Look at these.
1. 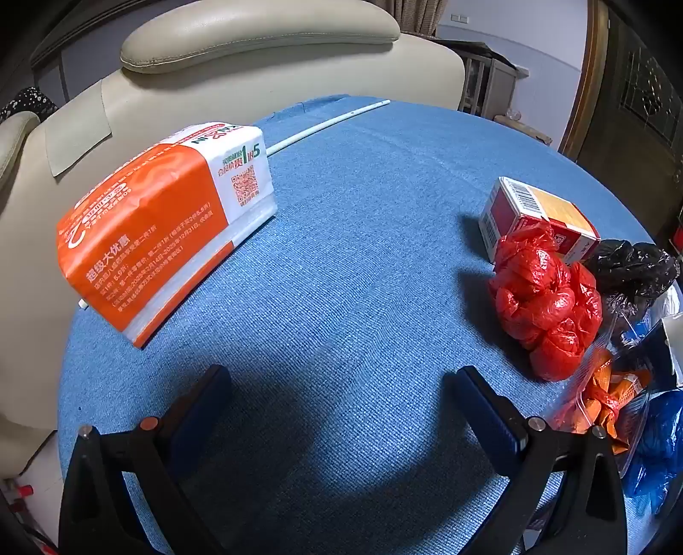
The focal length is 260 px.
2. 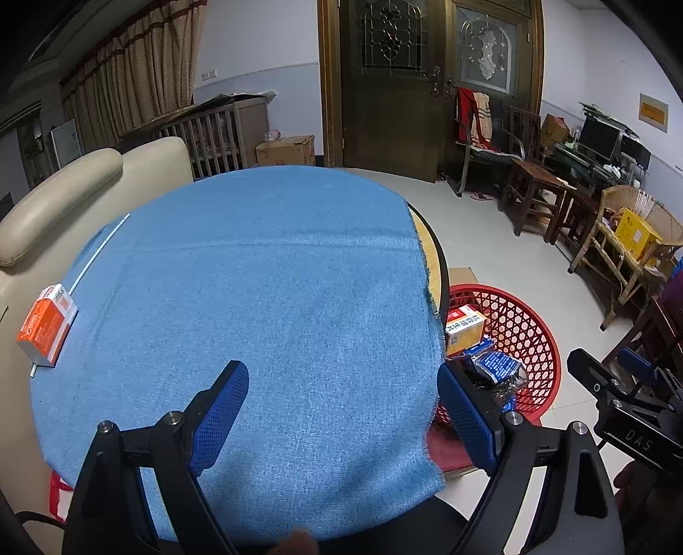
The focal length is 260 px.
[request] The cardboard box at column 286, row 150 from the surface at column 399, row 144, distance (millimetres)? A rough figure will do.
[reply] 1029 mm
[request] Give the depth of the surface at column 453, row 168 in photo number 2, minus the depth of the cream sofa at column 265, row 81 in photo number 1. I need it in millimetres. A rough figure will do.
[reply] 1908 mm
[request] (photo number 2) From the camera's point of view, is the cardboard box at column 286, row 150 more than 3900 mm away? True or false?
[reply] False
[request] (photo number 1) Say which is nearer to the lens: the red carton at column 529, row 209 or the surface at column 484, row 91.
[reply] The red carton at column 529, row 209
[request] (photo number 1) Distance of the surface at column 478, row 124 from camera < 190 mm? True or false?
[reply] False
